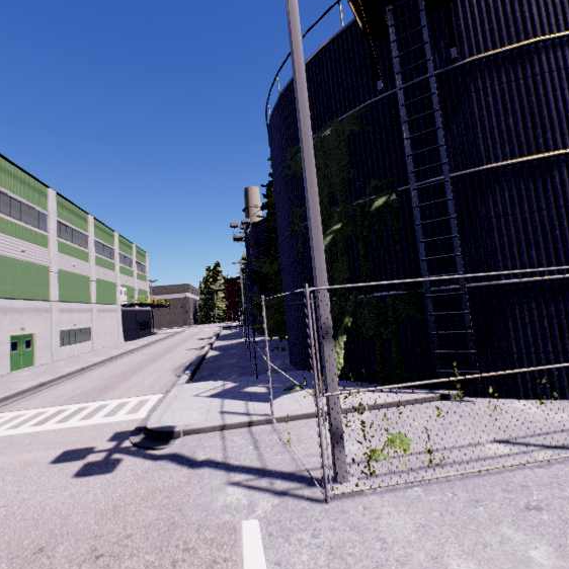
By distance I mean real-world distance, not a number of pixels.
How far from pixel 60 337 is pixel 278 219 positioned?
24.7 meters

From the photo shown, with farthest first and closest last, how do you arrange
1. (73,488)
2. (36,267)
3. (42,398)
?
1. (36,267)
2. (42,398)
3. (73,488)

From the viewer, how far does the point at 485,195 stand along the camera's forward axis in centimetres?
881

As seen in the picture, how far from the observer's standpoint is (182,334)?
51.8 meters

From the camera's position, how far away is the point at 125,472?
21.1 feet

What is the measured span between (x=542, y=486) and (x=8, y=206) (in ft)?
101

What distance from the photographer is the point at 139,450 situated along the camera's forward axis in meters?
7.46

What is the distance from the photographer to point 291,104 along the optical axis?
1346 cm

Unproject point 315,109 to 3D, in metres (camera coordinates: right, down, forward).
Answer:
(1.15, -6.63, 12.13)

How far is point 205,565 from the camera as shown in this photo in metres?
3.93

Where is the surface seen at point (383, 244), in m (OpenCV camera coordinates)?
(3.08, -1.27, 10.22)

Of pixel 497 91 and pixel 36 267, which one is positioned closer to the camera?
pixel 497 91

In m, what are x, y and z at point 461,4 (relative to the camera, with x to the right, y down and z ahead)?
(4.99, -7.94, 9.12)

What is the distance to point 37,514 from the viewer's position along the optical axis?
17.1 ft

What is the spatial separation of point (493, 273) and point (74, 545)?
7.39 m

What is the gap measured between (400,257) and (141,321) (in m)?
52.1

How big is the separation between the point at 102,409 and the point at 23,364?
703 inches

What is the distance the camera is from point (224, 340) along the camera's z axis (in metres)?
35.3

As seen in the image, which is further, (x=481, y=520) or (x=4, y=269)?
(x=4, y=269)

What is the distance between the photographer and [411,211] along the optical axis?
972 centimetres

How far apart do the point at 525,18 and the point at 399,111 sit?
11.9 ft

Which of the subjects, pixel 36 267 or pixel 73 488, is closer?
pixel 73 488

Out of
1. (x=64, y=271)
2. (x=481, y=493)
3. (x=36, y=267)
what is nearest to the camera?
(x=481, y=493)
